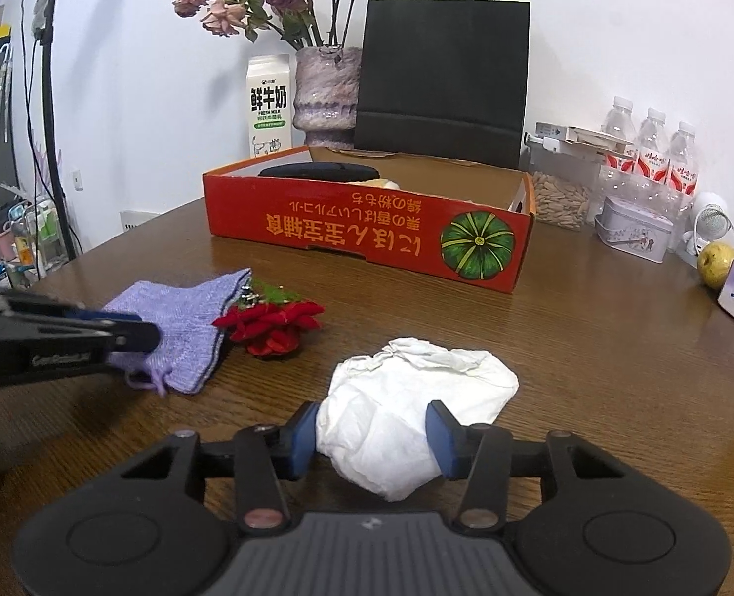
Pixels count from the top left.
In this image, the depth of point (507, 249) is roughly 0.273 metres.
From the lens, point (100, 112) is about 0.922 metres away.
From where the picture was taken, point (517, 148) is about 0.448 metres away.
